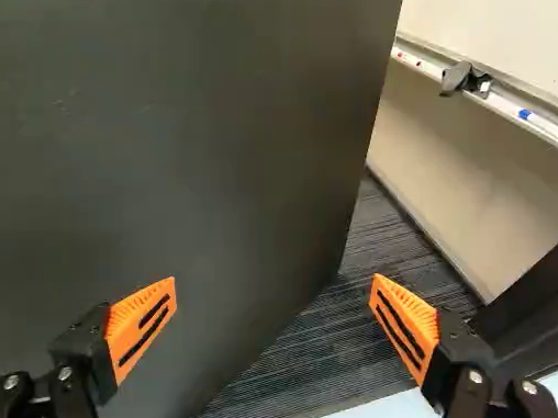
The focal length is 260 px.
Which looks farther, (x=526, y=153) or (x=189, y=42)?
(x=526, y=153)

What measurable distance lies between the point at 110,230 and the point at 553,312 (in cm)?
64.2

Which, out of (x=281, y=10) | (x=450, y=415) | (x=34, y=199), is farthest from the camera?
(x=281, y=10)

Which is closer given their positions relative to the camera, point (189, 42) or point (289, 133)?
point (189, 42)

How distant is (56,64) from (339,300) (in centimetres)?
103.3

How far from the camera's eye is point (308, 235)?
689 millimetres

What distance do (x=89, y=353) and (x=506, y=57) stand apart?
1012 mm

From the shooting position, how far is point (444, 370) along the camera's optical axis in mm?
109

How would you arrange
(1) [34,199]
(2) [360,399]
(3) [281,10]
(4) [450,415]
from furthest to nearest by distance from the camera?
(2) [360,399] > (3) [281,10] > (1) [34,199] > (4) [450,415]

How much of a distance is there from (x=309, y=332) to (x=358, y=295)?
0.253 m

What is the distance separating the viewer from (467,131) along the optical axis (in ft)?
3.217

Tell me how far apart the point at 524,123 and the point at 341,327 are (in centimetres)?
79.0

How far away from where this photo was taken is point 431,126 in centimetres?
114.7

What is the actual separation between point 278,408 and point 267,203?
0.687 metres

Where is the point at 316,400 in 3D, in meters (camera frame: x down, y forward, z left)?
(0.598, 0.775, -0.117)

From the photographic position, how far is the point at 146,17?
0.225 metres

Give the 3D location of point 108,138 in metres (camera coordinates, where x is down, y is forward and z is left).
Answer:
(-0.067, 0.244, 0.164)

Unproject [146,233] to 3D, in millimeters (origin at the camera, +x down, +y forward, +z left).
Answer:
(31, 322, 170)

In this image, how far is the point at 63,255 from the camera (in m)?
0.257

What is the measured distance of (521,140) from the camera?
31.80 inches

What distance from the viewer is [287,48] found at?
0.351 m

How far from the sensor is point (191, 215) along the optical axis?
364 mm

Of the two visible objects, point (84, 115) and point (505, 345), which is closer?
point (84, 115)
